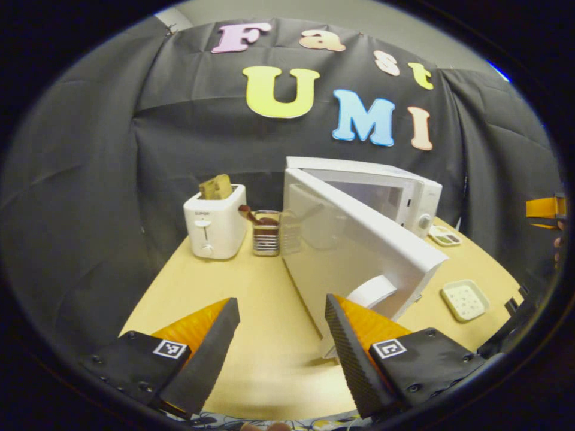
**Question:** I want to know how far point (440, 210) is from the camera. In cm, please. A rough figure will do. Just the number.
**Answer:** 103

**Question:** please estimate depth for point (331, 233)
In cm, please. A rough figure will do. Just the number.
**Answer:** 21

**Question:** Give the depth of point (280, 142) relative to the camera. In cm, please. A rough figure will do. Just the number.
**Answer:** 81

